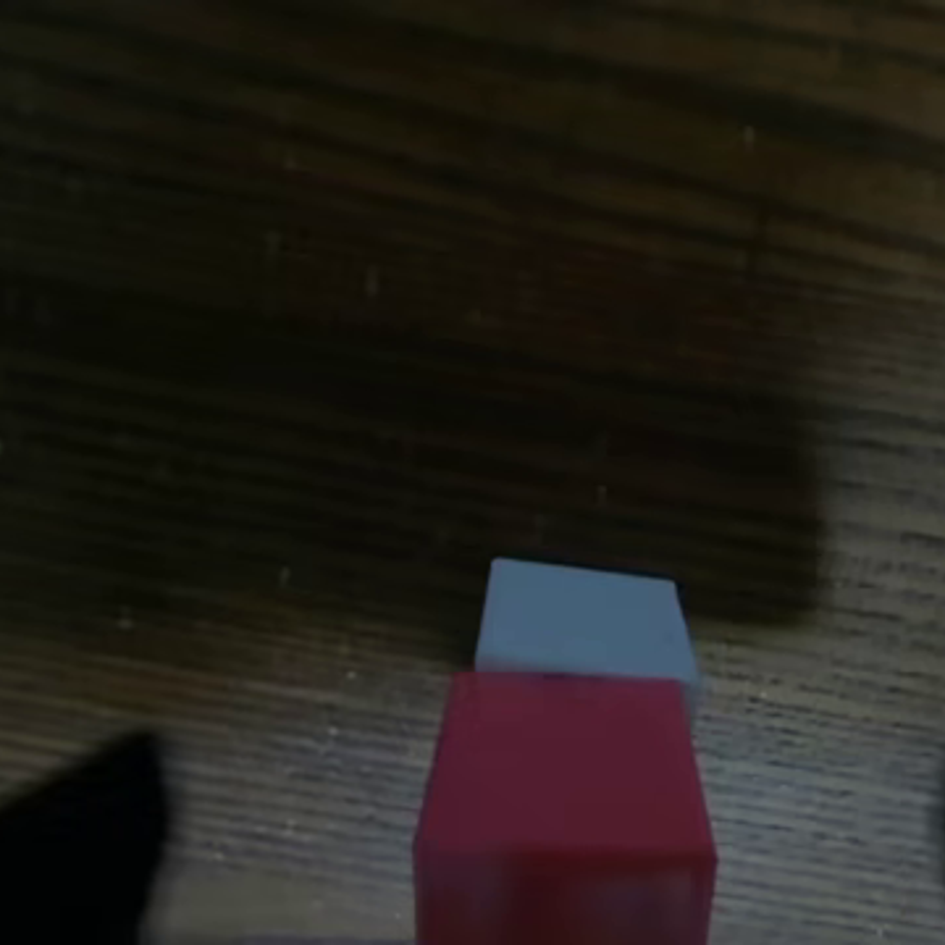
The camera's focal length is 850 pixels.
What depth does the camera see the red cube at?
3.3 in
How far must I translate sideways so my jaws align with the red cube?
right 0.1 in
